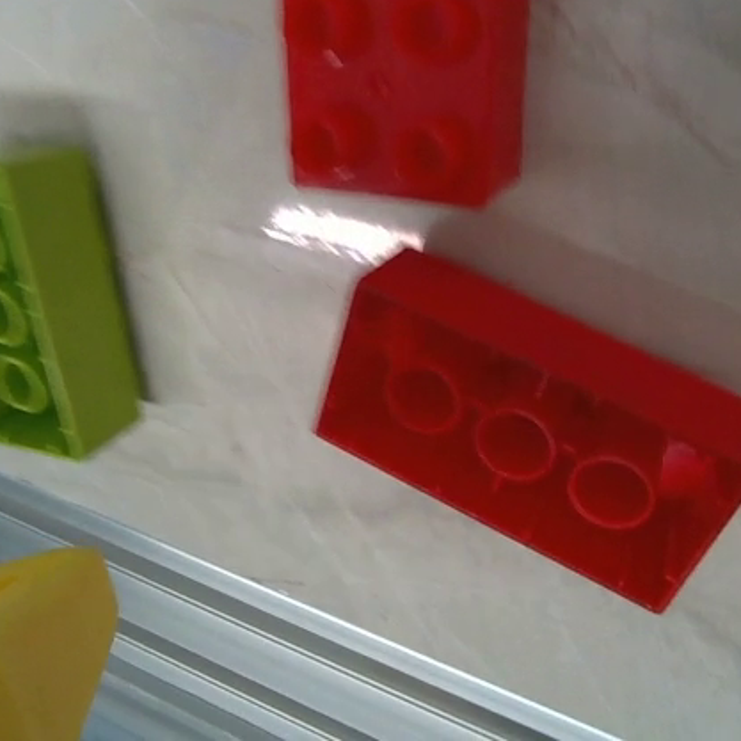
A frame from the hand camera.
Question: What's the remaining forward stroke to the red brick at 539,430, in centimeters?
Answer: 2.5 centimeters.

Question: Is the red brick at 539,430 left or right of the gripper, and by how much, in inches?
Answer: Right by 0.6 inches.

